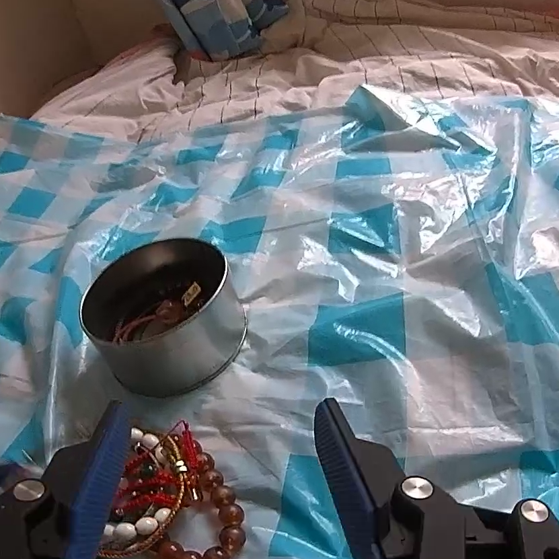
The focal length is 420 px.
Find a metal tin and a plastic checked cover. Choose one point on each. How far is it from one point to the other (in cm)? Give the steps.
Metal tin: pixel (188, 354), depth ≈ 23.0 cm
Plastic checked cover: pixel (521, 292), depth ≈ 19.0 cm
Offset across the image ≈ 19.1 cm
Depth offset = 23.0 - 19.0 = 4.0 cm
Straight-line distance = √(offset across the image² + depth offset²) = √(19.1² + 4.0²) = 19.5 cm
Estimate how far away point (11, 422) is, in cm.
26.7
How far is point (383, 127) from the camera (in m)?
0.437
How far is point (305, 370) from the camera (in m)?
0.224
